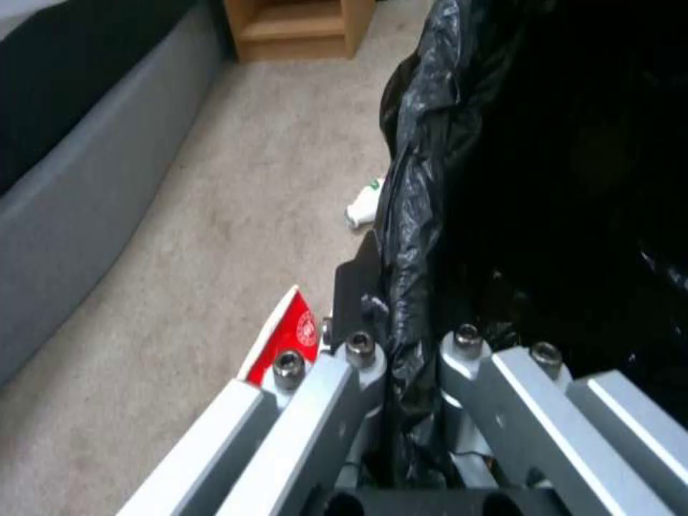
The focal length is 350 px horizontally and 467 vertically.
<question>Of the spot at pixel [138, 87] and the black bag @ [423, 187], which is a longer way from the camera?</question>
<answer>spot at pixel [138, 87]</answer>
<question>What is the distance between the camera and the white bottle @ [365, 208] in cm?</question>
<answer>61.0</answer>
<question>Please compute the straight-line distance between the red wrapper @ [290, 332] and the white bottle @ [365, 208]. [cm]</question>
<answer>23.1</answer>
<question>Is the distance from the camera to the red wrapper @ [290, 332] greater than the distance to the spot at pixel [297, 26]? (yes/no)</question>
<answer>no</answer>
